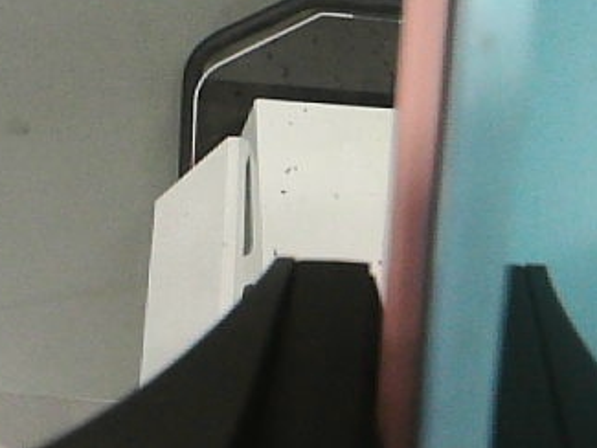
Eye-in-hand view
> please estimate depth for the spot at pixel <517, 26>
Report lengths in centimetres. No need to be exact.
8 cm
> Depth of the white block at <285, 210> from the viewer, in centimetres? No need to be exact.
76 cm
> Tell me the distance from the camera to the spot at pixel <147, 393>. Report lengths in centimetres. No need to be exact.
9 cm
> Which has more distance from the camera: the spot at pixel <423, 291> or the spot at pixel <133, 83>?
the spot at pixel <133, 83>
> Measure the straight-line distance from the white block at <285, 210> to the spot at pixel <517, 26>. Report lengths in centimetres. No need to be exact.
67 cm
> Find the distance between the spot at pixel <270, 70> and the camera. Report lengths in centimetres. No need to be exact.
91 cm
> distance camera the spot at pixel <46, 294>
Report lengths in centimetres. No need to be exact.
105 cm
